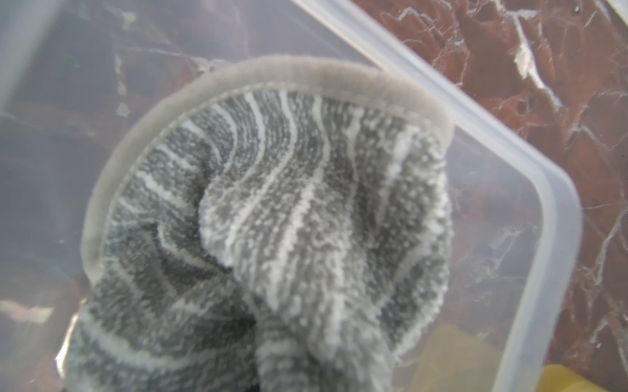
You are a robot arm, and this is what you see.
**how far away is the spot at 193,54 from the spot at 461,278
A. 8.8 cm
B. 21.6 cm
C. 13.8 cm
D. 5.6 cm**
B

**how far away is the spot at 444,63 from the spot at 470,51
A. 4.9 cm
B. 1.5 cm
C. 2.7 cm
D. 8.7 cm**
C

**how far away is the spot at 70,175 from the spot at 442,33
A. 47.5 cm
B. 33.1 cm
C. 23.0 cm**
C

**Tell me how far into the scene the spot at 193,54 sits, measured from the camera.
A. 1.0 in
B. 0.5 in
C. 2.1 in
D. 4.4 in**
D

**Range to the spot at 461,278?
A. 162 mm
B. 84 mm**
A

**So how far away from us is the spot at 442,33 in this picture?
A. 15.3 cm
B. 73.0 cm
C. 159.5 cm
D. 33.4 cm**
A

